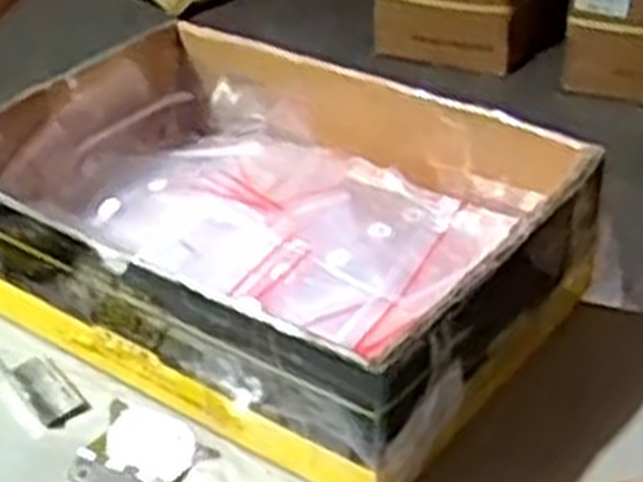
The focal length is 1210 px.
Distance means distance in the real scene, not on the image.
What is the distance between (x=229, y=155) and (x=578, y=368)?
195mm

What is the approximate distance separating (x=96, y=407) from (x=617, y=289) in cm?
53.3

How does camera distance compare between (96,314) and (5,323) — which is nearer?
(96,314)

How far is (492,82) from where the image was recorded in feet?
7.561

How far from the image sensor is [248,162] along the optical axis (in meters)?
0.585

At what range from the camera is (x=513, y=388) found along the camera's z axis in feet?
1.659

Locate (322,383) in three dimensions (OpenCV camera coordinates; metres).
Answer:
(0.000, 0.050, 0.424)

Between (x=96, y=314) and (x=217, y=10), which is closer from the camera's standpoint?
(x=96, y=314)

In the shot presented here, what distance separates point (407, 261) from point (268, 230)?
0.207ft

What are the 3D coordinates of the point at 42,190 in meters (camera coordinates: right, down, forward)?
(-0.135, -0.024, 0.580)

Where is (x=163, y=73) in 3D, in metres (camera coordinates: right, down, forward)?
(-0.084, -0.088, 0.636)

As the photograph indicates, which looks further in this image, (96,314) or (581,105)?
(581,105)

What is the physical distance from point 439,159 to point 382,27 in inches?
73.82

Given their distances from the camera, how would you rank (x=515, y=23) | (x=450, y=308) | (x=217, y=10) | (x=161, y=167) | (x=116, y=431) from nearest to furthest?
(x=450, y=308)
(x=116, y=431)
(x=161, y=167)
(x=515, y=23)
(x=217, y=10)

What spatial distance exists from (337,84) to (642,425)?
214 millimetres

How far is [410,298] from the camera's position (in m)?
0.495

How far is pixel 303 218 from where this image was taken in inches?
20.90

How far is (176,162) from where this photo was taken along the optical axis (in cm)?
59.8

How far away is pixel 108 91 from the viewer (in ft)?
1.947

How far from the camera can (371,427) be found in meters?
0.421

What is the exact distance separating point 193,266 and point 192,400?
66 millimetres

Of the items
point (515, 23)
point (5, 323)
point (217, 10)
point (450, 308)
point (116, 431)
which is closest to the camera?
point (450, 308)

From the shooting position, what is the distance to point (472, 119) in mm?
547
